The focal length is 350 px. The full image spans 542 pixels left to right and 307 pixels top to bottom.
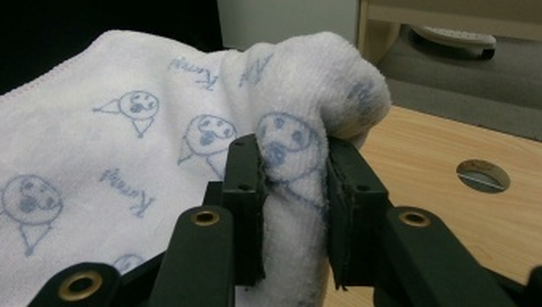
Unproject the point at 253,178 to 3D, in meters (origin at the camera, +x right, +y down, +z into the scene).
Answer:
(-0.004, 0.006, 0.081)

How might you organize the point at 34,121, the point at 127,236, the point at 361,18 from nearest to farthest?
the point at 127,236, the point at 34,121, the point at 361,18

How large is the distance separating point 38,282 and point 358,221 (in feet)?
0.292

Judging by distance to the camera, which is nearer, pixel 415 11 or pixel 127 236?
pixel 127 236

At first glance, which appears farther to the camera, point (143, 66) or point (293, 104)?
point (143, 66)

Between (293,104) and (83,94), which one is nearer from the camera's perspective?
(293,104)

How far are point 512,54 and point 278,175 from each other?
6.538ft

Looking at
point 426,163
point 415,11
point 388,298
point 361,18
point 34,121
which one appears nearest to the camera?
point 388,298

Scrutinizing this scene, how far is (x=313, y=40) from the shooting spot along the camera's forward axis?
98mm

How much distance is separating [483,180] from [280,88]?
1.161ft

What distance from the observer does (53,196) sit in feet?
0.360

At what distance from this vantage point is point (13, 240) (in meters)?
0.099

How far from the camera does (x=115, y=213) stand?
10.9cm

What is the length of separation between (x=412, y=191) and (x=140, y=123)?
0.305 m

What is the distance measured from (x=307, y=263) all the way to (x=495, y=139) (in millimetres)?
414

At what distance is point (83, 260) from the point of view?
3.85 inches

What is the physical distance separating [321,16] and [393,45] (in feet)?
2.005

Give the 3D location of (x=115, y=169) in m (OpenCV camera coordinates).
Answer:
(-0.055, 0.006, 0.121)

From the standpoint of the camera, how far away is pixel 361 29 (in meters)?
1.396

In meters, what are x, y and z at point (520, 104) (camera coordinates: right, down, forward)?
(0.978, -0.194, 1.375)

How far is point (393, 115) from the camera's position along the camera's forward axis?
461 millimetres

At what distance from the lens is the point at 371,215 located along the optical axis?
0.252 ft

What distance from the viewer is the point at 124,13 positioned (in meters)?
1.165
